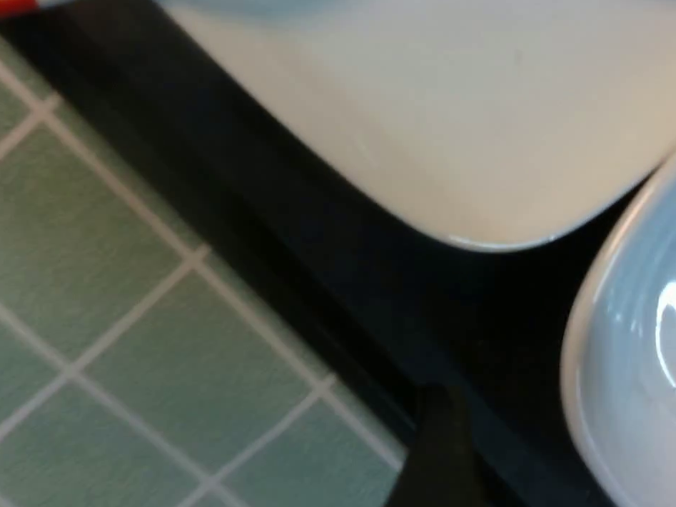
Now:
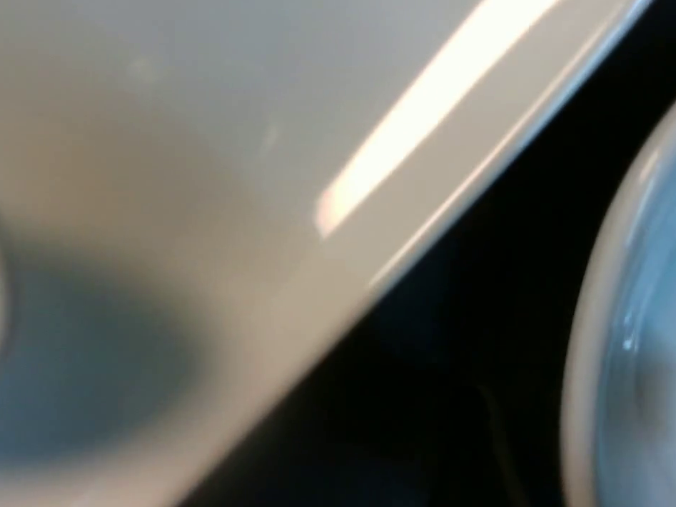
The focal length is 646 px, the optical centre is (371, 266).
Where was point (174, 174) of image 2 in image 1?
out of view
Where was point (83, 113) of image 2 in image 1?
out of view
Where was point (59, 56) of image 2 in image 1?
out of view
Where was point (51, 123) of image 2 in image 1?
out of view
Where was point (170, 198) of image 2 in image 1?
out of view
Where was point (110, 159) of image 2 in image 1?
out of view
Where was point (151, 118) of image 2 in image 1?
out of view
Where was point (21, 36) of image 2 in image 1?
out of view
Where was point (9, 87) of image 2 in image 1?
out of view
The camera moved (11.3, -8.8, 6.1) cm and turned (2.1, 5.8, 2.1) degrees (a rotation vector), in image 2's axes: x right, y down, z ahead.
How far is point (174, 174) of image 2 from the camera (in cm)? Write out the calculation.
In image 1: out of view, so can't triangulate
Estimated depth ≈ 10.2 cm
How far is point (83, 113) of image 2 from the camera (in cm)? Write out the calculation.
In image 1: out of view, so can't triangulate
Estimated depth ≈ 9.4 cm
